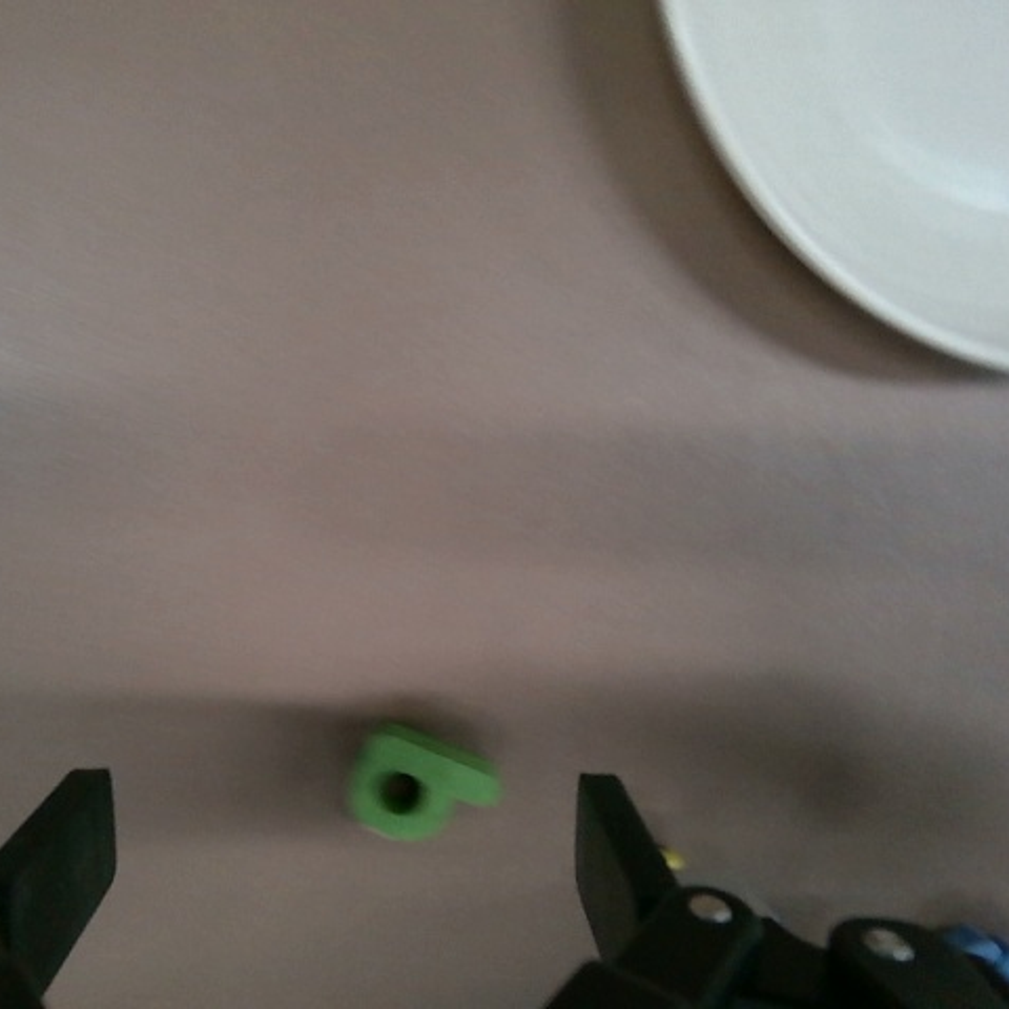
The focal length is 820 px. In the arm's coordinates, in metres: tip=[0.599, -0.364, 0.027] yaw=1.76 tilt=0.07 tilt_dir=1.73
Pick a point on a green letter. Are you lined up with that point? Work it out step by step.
Green letter: at (421, 780)
Going straight down, the gripper lands at: (343, 757)
Error right in the image ≈ 0.018 m
Error up in the image ≈ -0.002 m
Image right, in the arm's axes = (cos(yaw), sin(yaw)) = (cos(1.76), sin(1.76)) = (-0.188, 0.982)
Image up, in the arm's axes = (-sin(yaw), cos(yaw)) = (-0.982, -0.188)
Move = error right × image right + error up × image up = 0.018 × (-0.188, 0.982) + (-0.002) × (-0.982, -0.188) = (-0.001, 0.018) m
Target = tip + move = (0.599, -0.364) + (-0.001, 0.018) = (0.598, -0.346) m
Distance to move = √((-0.001)² + 0.018²) = 0.018 m
Lined up (within 0.02 m)? 0.018 < 0.02, so yes
